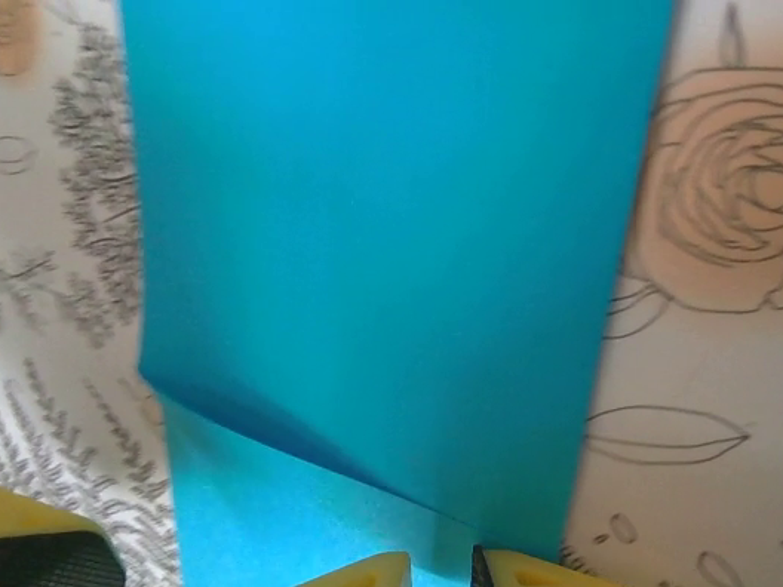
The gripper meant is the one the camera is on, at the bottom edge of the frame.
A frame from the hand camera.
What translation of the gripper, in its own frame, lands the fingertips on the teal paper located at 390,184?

0.3 in left, 2.3 in up, 0.6 in forward

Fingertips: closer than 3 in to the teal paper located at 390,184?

yes

